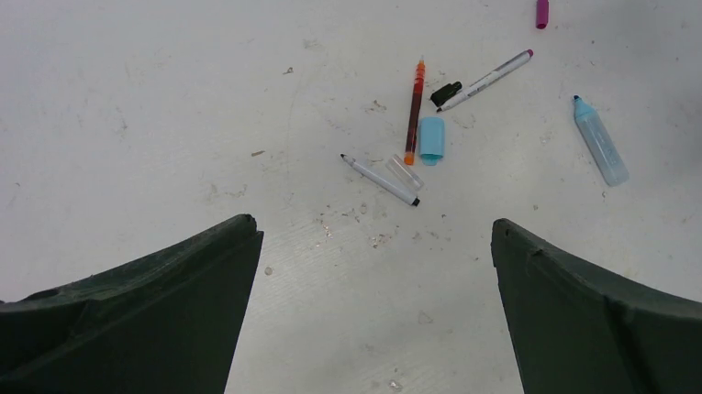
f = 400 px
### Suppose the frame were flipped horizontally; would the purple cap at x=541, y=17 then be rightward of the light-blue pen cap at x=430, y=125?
no

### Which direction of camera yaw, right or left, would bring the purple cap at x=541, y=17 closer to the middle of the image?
right

